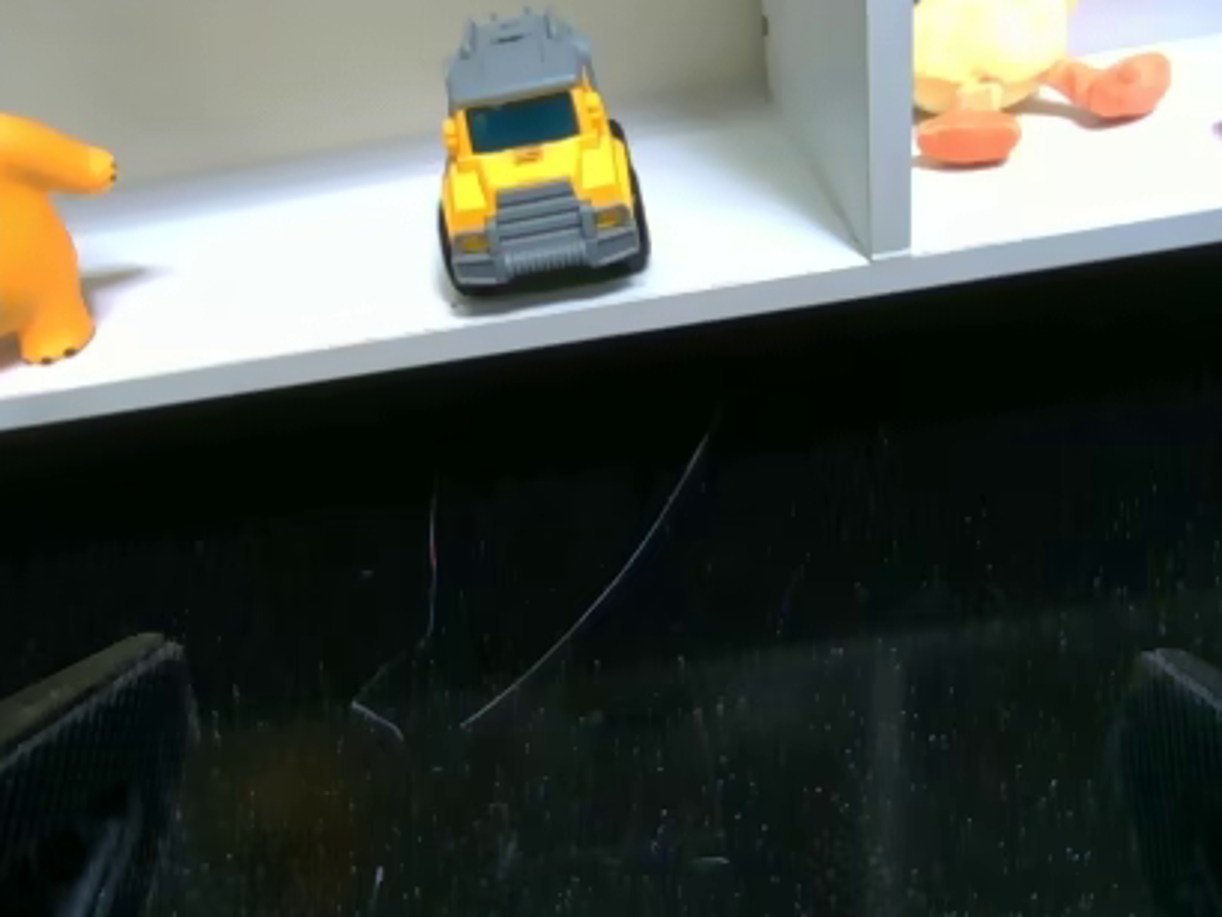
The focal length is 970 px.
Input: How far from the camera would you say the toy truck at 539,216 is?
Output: Estimated at 0.285 m.
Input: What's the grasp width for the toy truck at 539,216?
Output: 0.053 m or so.
